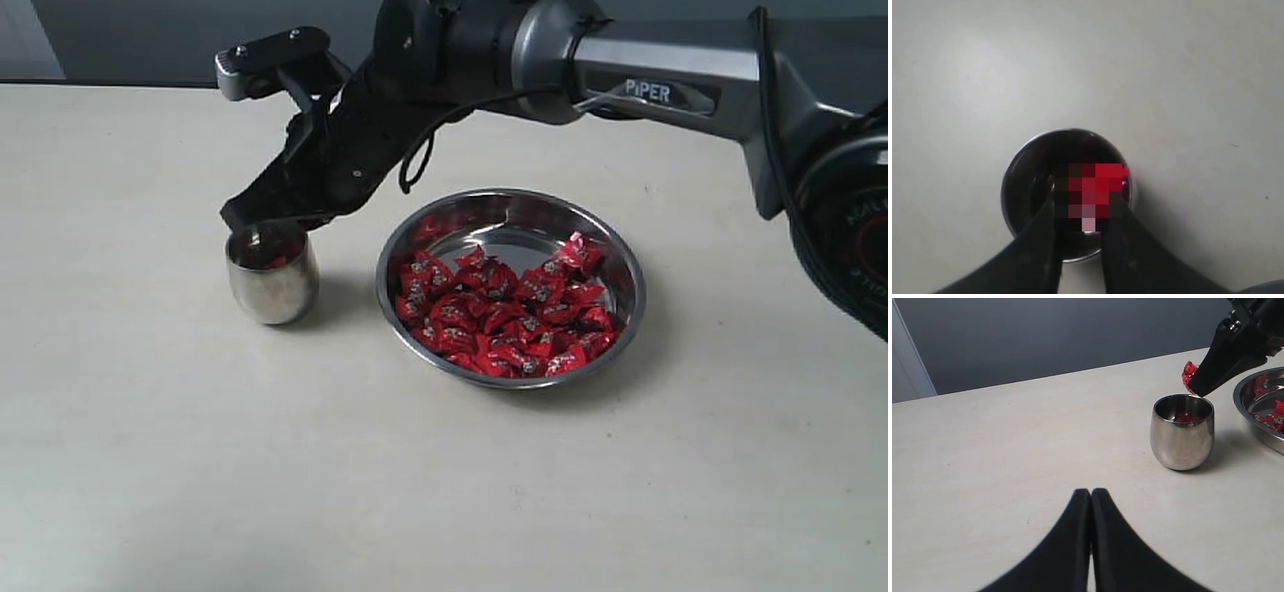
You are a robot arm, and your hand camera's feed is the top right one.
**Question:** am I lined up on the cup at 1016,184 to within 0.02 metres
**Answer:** no

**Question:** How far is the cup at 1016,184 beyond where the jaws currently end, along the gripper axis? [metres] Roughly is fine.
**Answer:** Close to 0.05 metres.

